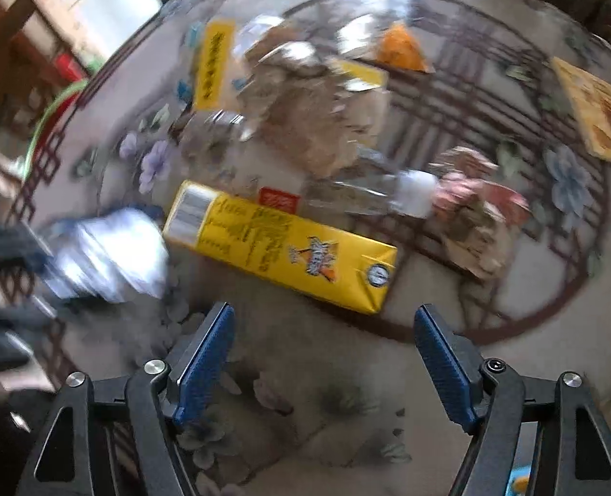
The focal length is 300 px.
Q1. does the surface at (423, 335) sit closer to the lens than the surface at (403, 355) does
(yes/no)
A1. yes

Q2. Distance of the surface at (402, 466) from the lens (m)? Leave out the unit.
A2. 0.167

Q3. What's the distance from my viewpoint to the surface at (506, 432) (m)? Leave out the unit.
A3. 0.048

Q4. Please report the distance between the lens and the surface at (186, 254). Use m. Leave out the unit.
A4. 0.220

Q5. dist the surface at (506, 432) to the surface at (376, 421) (m)? Leave out the unit.
A5. 0.152

Q6. The surface at (376, 421) vs the surface at (507, 149): is the first one nearer the camera? (yes/no)
A6. yes

Q7. Estimate how far the surface at (423, 335) lies from the surface at (186, 254) in the physical scene. Use m. Leave out the unit.
A7. 0.183

